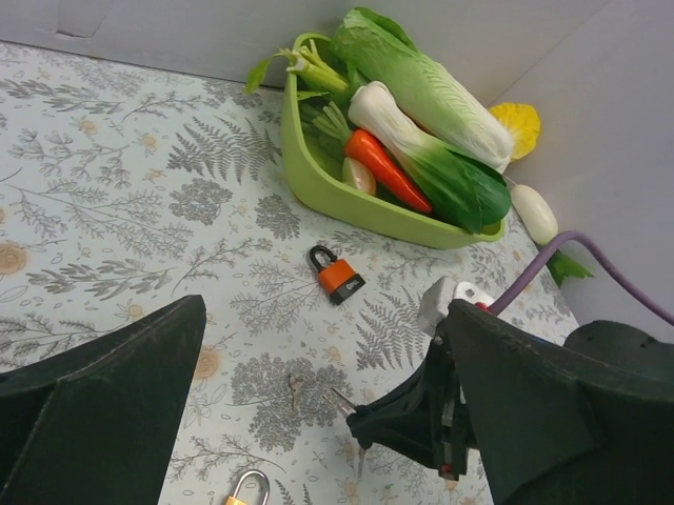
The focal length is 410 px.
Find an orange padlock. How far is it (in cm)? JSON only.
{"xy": [338, 278], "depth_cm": 46.8}
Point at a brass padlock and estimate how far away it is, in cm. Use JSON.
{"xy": [251, 473], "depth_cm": 34.0}
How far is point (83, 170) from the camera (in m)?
0.39
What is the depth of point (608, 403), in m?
0.06
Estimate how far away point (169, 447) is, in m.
0.12
